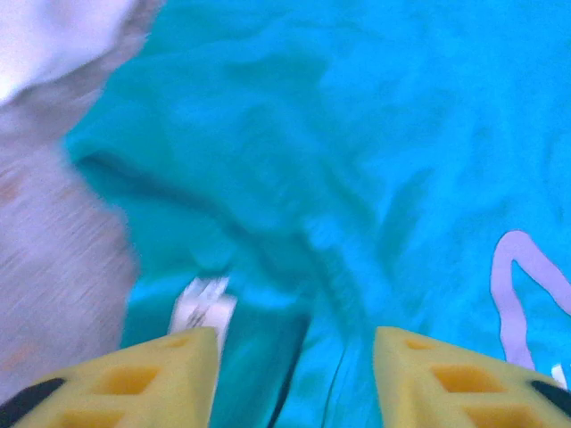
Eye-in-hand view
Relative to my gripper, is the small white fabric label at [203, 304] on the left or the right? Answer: Left.
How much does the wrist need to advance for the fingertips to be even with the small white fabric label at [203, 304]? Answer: About 1.2 centimetres.
